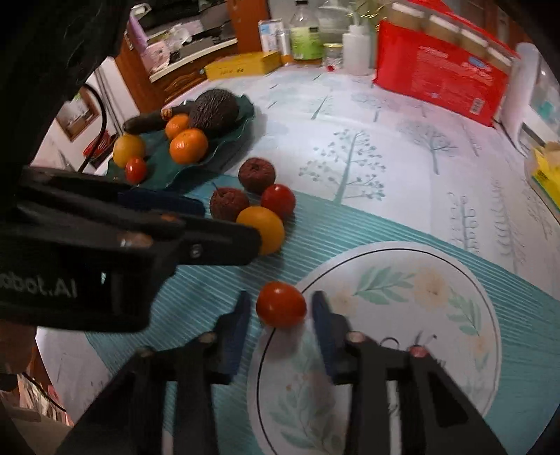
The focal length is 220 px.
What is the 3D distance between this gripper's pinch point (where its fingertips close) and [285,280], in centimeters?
1.9

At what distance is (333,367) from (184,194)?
205mm

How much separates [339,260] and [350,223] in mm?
34

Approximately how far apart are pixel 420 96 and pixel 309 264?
15.61 inches

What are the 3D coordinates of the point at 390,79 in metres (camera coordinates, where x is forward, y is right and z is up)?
(0.272, 0.201, 0.298)

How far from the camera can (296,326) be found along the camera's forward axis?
129mm

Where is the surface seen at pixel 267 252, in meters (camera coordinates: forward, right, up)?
(0.142, -0.009, -0.008)

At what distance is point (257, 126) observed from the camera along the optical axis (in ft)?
0.823

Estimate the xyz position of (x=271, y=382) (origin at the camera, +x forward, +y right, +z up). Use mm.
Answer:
(113, -6, -88)

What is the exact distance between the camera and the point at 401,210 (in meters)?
0.162

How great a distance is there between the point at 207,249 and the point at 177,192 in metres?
0.171

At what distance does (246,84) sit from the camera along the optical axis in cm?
36.4

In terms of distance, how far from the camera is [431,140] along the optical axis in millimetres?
210

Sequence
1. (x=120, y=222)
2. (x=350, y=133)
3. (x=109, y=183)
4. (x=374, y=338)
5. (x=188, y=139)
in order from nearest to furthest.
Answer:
1. (x=120, y=222)
2. (x=109, y=183)
3. (x=374, y=338)
4. (x=188, y=139)
5. (x=350, y=133)

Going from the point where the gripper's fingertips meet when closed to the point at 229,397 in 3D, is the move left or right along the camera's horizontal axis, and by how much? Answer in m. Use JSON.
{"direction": "left", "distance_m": 0.035}

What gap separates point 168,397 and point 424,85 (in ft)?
1.778

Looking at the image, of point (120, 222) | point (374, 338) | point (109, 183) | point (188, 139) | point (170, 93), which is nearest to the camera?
point (120, 222)

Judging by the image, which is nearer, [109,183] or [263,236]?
[109,183]

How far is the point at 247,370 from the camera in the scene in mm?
118

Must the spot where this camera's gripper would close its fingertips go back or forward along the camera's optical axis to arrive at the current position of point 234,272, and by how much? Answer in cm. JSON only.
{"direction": "forward", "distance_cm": 2.5}

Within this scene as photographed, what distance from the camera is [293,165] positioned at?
0.203 m

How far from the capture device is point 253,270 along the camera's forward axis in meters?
0.153

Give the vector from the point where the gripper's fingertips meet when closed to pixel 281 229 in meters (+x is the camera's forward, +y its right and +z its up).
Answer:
(0.015, -0.001, 0.044)

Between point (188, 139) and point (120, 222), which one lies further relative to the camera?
point (188, 139)

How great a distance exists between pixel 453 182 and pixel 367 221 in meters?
0.129

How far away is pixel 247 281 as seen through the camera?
14.9 cm

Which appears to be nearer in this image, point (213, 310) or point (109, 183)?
point (109, 183)
